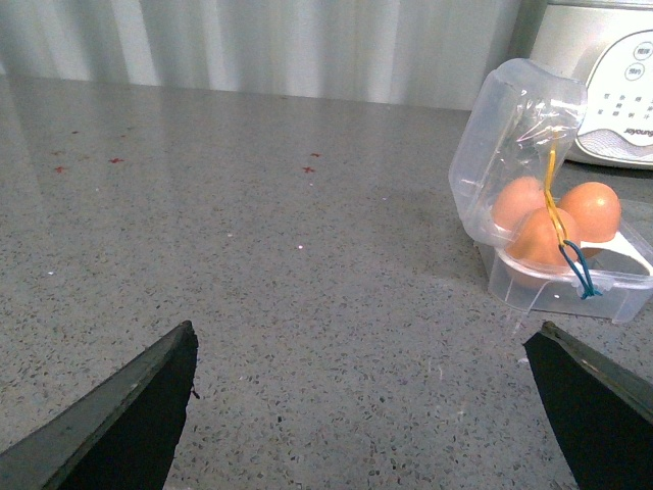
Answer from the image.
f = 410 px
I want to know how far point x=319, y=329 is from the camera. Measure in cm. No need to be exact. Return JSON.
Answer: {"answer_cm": 24}
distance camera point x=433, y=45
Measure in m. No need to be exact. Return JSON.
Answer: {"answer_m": 0.69}
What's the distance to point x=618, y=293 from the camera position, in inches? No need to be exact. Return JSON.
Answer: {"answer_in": 10}
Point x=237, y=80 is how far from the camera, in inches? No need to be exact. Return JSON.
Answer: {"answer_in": 29}
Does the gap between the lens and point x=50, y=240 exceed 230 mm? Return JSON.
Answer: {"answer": true}
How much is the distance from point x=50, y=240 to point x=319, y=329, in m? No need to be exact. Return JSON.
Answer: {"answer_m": 0.22}
